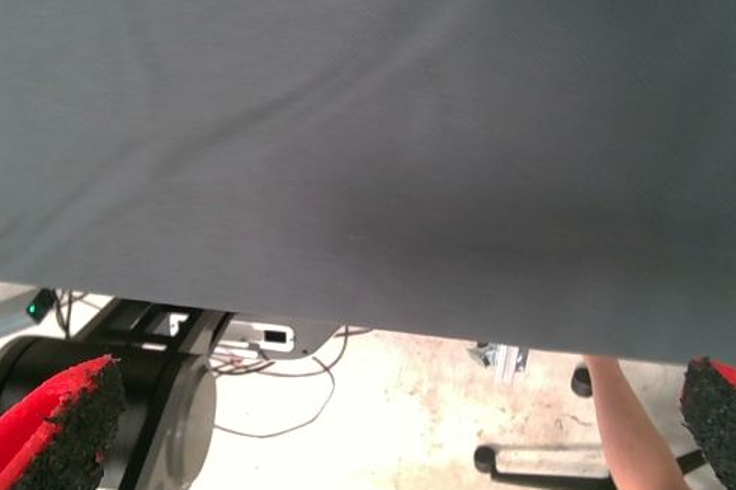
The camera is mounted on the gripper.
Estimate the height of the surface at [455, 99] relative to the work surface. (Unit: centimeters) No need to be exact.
approximately 0 cm
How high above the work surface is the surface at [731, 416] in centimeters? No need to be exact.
approximately 9 cm
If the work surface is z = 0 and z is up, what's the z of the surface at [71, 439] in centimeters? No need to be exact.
approximately 10 cm
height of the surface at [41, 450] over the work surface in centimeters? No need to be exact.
approximately 11 cm
